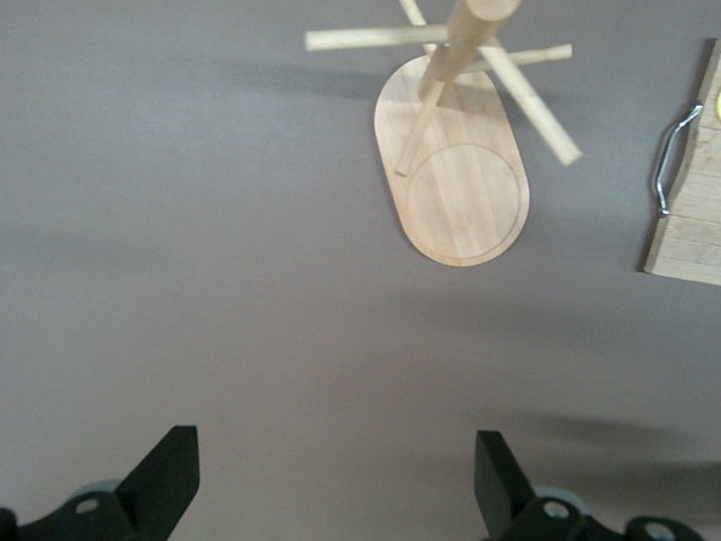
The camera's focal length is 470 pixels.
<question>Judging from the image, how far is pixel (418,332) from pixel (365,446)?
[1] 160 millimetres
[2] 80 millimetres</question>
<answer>1</answer>
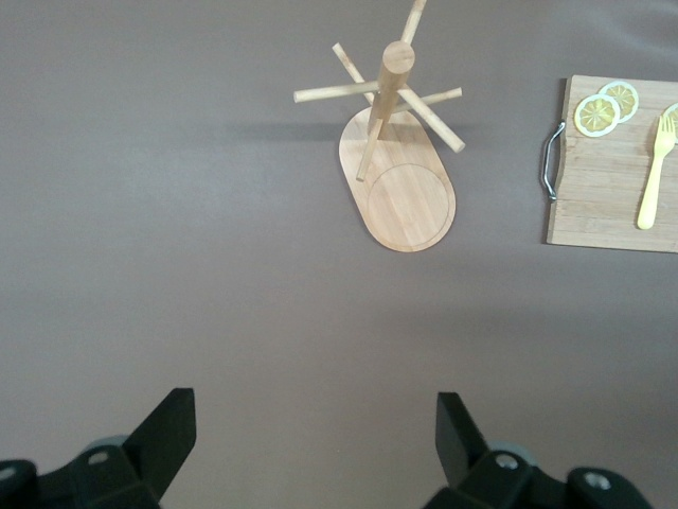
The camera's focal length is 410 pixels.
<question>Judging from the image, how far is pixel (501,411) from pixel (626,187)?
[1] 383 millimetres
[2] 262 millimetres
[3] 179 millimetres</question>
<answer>1</answer>
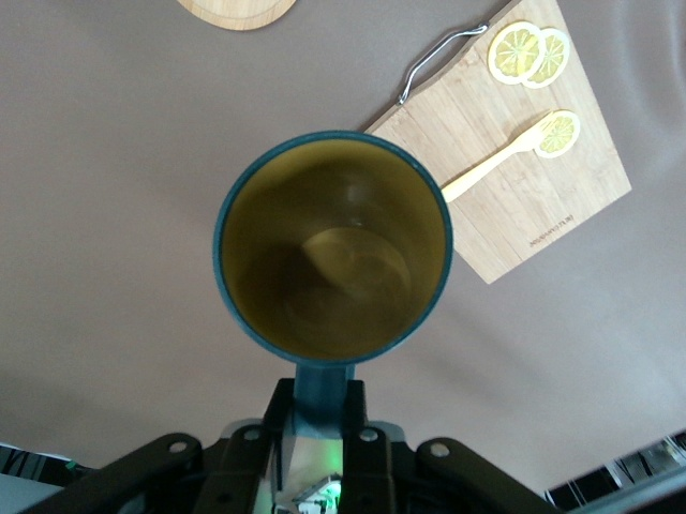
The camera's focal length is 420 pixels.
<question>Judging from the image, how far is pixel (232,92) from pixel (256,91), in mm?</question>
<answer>25 millimetres</answer>
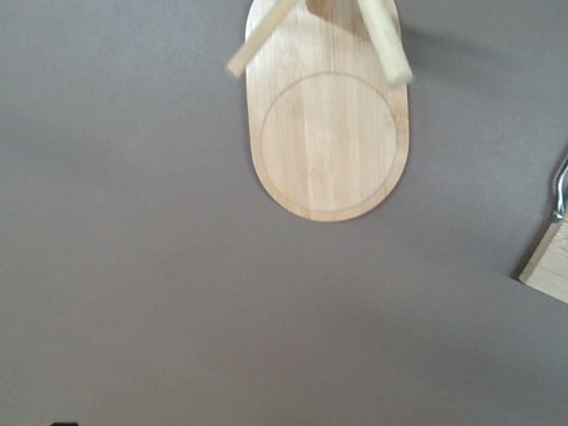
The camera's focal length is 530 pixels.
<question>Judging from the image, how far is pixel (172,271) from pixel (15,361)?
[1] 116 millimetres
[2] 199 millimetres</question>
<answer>2</answer>
